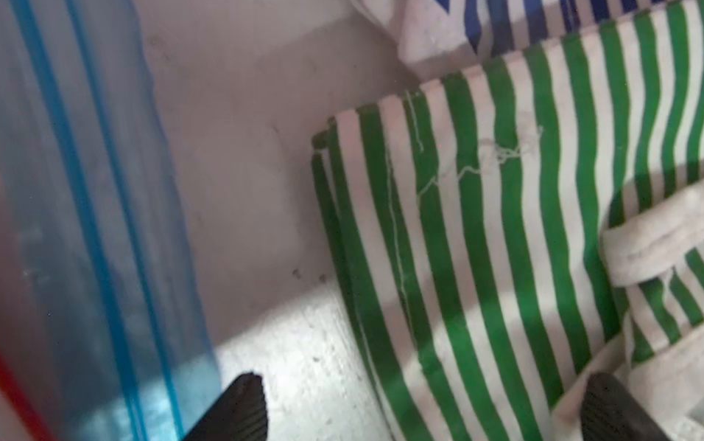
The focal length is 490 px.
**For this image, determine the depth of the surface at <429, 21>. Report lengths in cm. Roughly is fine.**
9cm

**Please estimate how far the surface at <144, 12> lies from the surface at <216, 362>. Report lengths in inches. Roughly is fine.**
3in

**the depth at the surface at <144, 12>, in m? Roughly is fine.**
0.10m

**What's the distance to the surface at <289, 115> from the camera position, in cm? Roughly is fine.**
11cm

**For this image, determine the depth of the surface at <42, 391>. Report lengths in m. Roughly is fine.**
0.11m

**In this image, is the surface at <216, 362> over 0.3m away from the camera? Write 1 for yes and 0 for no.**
0

